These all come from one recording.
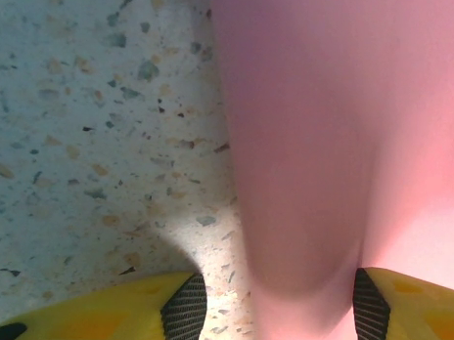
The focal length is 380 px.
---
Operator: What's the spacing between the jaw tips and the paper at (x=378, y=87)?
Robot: 5 centimetres.
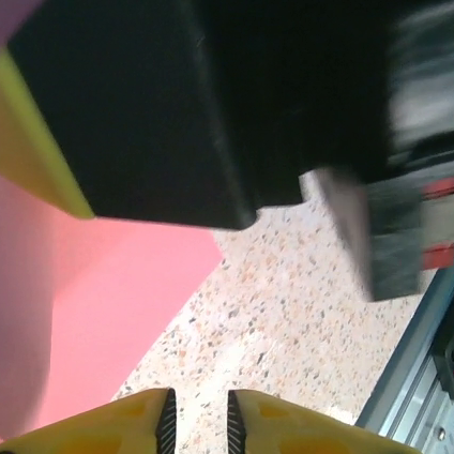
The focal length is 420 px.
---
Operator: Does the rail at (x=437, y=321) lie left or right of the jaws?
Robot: Right.
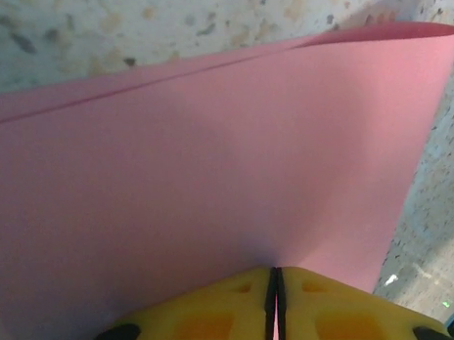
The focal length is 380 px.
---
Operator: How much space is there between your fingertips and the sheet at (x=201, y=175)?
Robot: 4 centimetres.
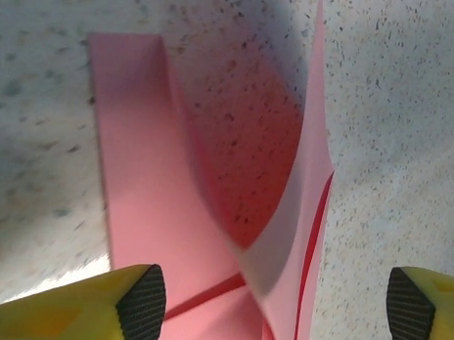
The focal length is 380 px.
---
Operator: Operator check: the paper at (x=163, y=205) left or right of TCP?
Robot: Left.
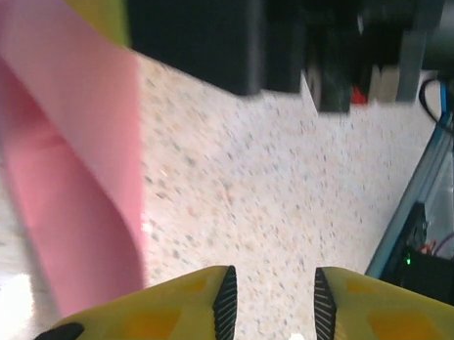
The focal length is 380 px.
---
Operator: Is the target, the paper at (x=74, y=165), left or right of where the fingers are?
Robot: Left.
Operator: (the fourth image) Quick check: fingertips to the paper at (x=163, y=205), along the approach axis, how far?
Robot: 4 centimetres.
